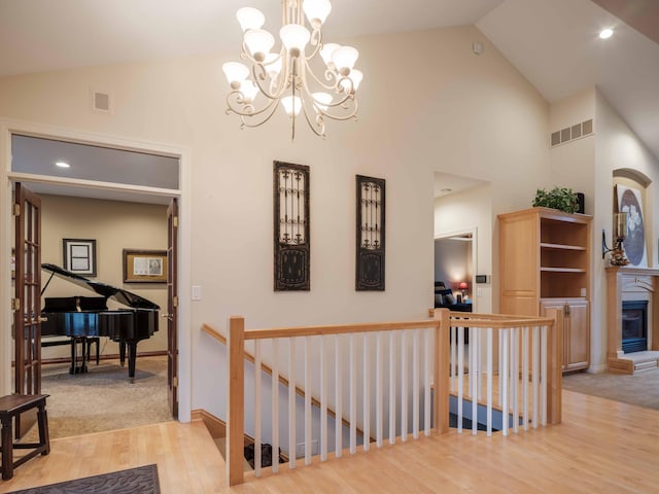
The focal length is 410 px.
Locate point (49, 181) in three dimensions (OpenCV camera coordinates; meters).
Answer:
(-2.18, -0.51, 3.23)

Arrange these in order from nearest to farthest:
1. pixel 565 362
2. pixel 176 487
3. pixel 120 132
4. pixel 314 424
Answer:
pixel 176 487 < pixel 120 132 < pixel 314 424 < pixel 565 362

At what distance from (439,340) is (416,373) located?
0.32 m

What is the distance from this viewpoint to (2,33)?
2715 millimetres

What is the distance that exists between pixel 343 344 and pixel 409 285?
1.08 meters

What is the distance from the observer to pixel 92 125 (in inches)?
134

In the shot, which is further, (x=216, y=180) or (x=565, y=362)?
(x=565, y=362)

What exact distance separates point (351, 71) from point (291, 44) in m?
0.49

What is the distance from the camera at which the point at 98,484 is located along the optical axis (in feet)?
8.26

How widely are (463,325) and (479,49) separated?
13.9ft

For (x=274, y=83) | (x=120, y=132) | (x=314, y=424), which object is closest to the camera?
(x=274, y=83)

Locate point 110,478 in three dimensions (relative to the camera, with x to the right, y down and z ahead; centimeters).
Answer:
(-138, 145, 260)

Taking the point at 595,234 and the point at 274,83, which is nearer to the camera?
the point at 274,83

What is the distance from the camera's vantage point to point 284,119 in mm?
4223

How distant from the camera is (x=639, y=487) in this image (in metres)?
2.43

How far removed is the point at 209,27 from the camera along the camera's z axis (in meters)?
3.50

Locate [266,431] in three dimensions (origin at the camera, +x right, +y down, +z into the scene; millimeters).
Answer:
(-633, 1848, 4133)

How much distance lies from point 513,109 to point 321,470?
17.9 feet

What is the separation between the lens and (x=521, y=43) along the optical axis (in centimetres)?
564

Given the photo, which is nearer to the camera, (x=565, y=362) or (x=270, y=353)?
(x=270, y=353)

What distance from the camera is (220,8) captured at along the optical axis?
3.36 metres

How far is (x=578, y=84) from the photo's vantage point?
19.1 ft

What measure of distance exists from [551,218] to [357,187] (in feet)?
8.70
